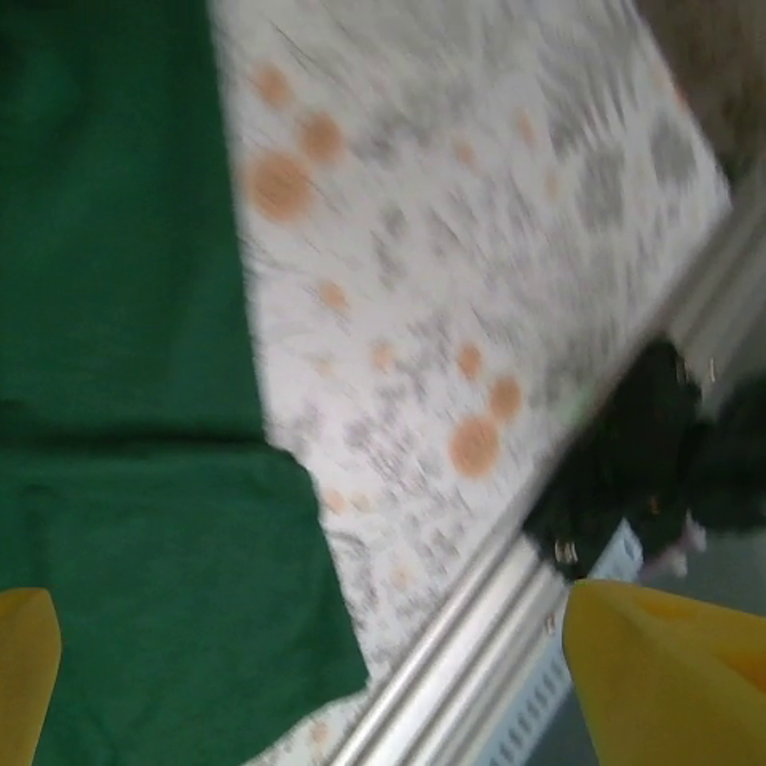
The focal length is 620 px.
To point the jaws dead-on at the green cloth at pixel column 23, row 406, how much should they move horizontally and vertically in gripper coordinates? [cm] left: 12.6 and down: 5.8
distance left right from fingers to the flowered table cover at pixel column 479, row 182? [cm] right: 11.4
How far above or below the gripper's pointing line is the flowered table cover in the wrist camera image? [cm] up: 1.4
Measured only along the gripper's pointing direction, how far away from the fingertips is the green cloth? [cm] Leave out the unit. 17.6
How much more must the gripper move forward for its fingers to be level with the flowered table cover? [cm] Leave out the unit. 35.2
